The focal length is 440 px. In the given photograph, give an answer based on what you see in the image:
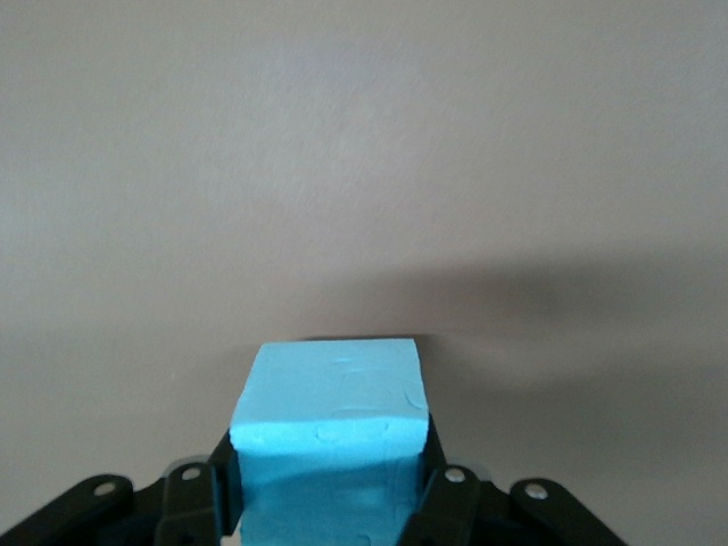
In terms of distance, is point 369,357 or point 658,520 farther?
point 658,520

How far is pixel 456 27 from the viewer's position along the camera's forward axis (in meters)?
0.187

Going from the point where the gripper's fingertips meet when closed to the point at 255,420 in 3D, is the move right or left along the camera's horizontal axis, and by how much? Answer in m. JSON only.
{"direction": "left", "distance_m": 0.022}

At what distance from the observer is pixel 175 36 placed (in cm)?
20.3

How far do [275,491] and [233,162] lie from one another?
14.7cm

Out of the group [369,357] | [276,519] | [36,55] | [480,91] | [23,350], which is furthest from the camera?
[23,350]

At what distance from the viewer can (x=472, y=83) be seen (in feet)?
0.622

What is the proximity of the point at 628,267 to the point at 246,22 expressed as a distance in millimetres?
202

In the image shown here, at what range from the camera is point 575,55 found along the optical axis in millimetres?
182

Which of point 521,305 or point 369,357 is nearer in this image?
point 369,357

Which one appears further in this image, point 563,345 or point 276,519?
point 563,345

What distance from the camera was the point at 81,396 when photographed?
23.9cm

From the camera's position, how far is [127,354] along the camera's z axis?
0.231 metres

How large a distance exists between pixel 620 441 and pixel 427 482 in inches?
4.97

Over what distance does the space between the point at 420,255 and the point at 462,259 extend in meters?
0.019

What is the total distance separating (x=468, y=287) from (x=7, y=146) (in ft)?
0.797

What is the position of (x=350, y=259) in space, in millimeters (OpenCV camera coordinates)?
(-8, -7, 208)

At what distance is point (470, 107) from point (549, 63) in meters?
0.037

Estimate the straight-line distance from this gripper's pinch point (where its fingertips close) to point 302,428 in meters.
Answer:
0.040

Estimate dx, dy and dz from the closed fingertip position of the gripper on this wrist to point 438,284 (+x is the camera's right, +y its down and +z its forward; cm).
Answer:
(4.4, -5.5, 3.9)

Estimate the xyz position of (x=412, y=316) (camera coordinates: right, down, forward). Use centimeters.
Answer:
(2.1, 2.0, 20.7)

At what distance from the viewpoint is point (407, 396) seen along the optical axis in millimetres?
140

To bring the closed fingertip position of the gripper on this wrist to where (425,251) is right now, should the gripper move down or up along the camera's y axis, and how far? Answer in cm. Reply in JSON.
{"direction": "up", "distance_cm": 7.0}

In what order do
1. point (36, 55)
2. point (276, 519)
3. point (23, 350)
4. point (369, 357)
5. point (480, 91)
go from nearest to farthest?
point (276, 519) → point (369, 357) → point (480, 91) → point (36, 55) → point (23, 350)

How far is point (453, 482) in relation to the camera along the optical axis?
0.111 meters

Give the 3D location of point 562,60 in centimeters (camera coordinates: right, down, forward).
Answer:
(8.2, -9.0, 18.3)

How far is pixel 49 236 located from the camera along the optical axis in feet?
0.748
